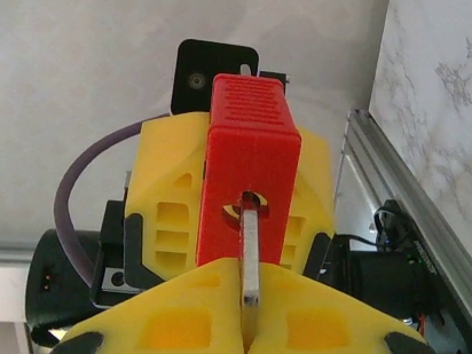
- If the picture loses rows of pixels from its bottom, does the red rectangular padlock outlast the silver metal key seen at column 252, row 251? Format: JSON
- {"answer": "yes"}
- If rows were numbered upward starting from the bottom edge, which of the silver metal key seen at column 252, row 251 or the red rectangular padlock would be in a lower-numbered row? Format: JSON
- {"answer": "the silver metal key"}
